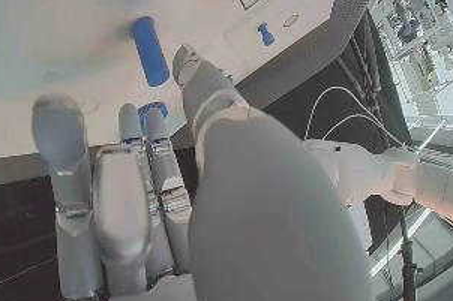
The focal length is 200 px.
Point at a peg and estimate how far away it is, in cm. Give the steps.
Location: (147, 50)
Opposite edges: (139, 18), (160, 84)
Apparent size = √((160 − 139)² + (84 − 18)²) = 69 px
Physical size ≈ 4.5 cm
Depth = focal length × physical size ÷ apparent size = 200 × 4.5 ÷ 69 = 13.0 cm
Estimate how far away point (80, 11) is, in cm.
9.6
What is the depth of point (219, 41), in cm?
21.4
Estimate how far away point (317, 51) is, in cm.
44.3
